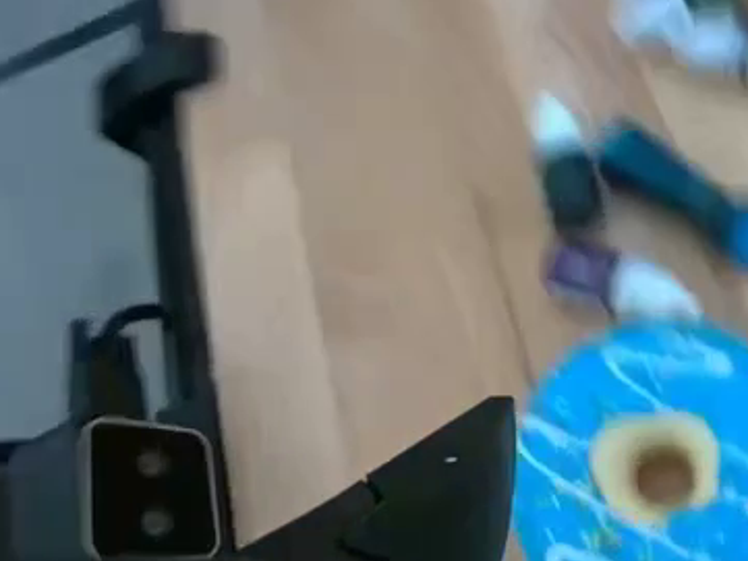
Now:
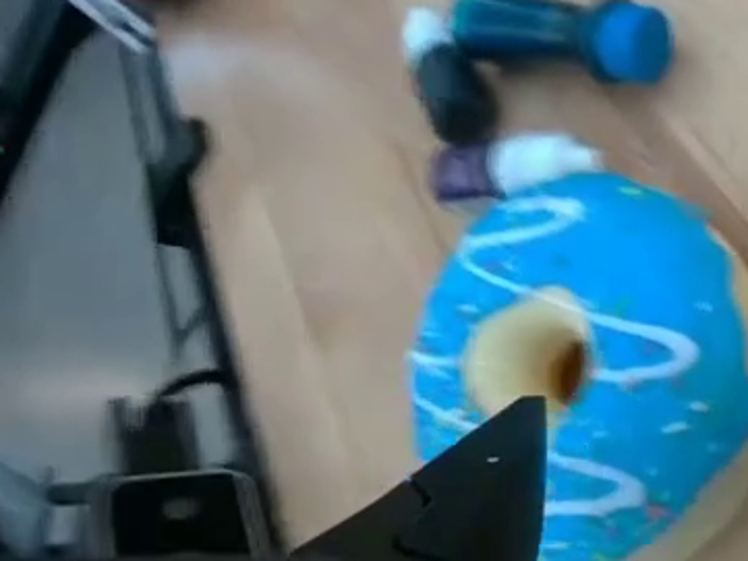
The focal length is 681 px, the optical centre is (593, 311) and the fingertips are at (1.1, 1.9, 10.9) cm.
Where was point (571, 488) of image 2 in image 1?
out of view
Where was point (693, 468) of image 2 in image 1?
out of view
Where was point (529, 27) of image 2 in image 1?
[677, 188]
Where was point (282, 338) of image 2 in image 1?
[281, 314]
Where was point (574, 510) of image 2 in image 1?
out of view
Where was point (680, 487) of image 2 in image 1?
out of view
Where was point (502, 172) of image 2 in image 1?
[623, 291]
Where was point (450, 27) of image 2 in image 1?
[594, 144]
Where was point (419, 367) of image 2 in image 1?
[540, 433]
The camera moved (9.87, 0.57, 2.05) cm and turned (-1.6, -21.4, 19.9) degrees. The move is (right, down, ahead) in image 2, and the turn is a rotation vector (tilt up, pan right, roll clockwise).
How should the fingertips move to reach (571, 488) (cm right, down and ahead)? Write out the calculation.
Match in image 1: out of view, so can't triangulate
Depth: about 12.3 cm
Right of the camera = (x - centre x) * depth / focal length = (571 - 593) * 12.3 / 681 = -0.4 cm
Down from the camera = (y - centre y) * depth / focal length = (488 - 311) * 12.3 / 681 = 3.2 cm
Offset = (right, down, depth) - fingertips = (-0.4, 3.2, 12.3) - (1.1, 1.9, 10.9) = (-1.5, 1.3, 1.4) cm
Is that point where the fingertips would close? maybe
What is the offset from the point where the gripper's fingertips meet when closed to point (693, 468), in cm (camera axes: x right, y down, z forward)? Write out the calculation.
Match in image 1: out of view, so can't triangulate
Depth: about 11.4 cm
Right of the camera = (x - centre x) * depth / focal length = (693 - 593) * 11.4 / 681 = 1.7 cm
Down from the camera = (y - centre y) * depth / focal length = (468 - 311) * 11.4 / 681 = 2.6 cm
Offset = (right, down, depth) - fingertips = (1.7, 2.6, 11.4) - (1.1, 1.9, 10.9) = (0.6, 0.7, 0.5) cm
Is that point where the fingertips would close? yes
